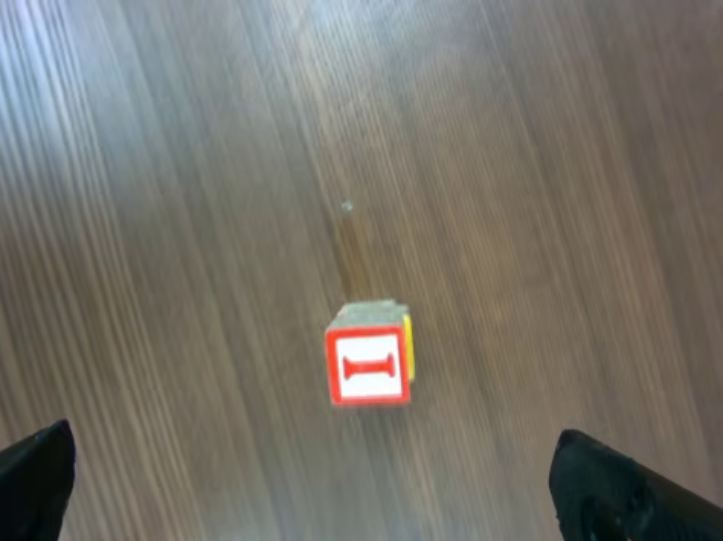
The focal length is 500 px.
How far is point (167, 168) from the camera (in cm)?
28.6
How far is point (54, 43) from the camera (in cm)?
29.1
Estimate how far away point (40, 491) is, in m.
0.084
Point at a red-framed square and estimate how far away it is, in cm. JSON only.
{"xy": [350, 332], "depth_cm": 18.3}
